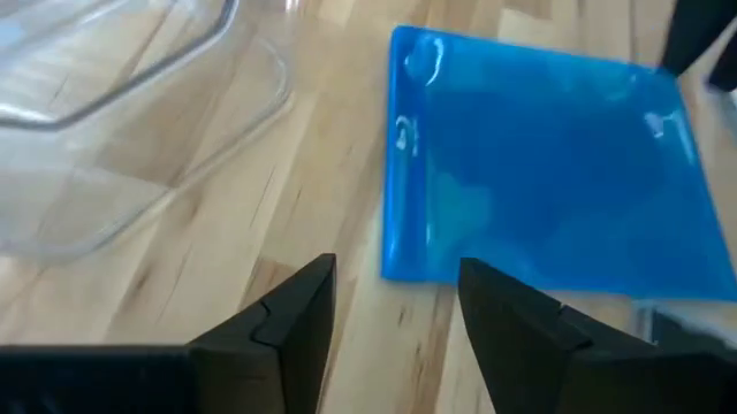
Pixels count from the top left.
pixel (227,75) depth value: 18.5 centimetres.
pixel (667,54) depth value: 16.8 centimetres.
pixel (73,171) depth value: 15.7 centimetres.
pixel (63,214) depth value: 15.1 centimetres.
